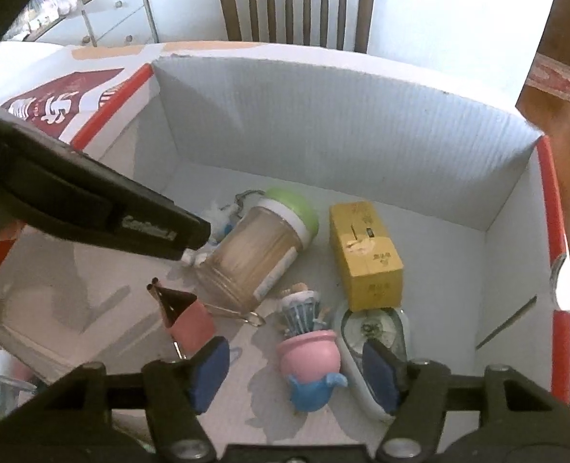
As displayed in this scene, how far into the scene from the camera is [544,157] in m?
0.168

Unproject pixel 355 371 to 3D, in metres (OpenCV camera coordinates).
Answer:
(0.041, 0.080, 0.193)

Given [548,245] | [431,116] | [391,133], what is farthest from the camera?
[391,133]

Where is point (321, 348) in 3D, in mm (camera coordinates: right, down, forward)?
(20, 64, 190)

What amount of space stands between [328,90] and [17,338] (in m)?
0.243

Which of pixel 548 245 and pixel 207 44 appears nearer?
pixel 548 245

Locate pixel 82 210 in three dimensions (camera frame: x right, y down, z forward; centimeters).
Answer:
(-5.3, -0.7, 8.4)

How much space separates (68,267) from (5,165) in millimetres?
167

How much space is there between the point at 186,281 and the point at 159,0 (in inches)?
47.70

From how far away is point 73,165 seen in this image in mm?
79

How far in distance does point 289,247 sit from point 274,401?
0.315 ft

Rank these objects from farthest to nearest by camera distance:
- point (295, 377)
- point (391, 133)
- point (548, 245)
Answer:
1. point (391, 133)
2. point (295, 377)
3. point (548, 245)

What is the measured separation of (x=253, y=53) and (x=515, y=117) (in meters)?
0.355

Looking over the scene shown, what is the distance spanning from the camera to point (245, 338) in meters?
0.223

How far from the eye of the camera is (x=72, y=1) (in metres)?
0.681

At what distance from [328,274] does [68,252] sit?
179 mm

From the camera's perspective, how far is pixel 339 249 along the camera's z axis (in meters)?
0.223

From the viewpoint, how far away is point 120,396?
0.076m

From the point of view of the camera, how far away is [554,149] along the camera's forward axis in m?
1.445

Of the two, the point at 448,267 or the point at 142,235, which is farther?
the point at 448,267

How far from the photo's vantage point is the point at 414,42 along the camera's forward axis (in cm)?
96.4

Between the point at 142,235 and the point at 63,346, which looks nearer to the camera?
the point at 142,235

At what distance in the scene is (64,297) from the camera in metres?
0.207
